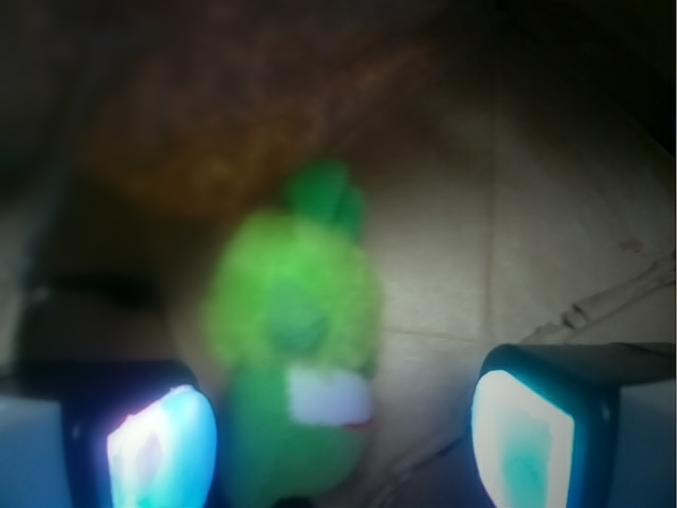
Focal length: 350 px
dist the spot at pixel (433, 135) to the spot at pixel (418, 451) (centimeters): 9.7
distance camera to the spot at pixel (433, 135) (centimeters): 11.4
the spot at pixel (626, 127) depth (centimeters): 9.9
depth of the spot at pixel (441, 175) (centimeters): 11.1
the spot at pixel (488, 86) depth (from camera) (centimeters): 11.2
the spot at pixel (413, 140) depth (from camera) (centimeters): 11.5
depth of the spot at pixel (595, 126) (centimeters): 10.2
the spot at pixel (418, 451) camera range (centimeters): 9.7
